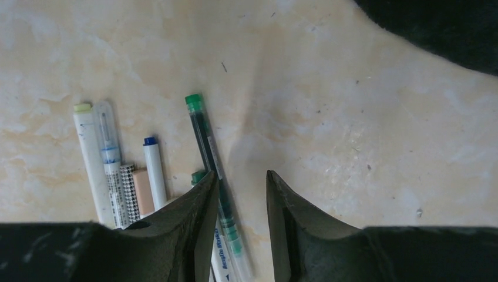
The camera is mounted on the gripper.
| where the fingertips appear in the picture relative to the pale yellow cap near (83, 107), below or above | Below. |
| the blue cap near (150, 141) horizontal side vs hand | Left. |
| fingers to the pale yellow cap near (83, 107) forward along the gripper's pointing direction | 53 millimetres. |
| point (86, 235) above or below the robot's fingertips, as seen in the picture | Below. |
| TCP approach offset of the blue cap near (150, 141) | 33 millimetres. |
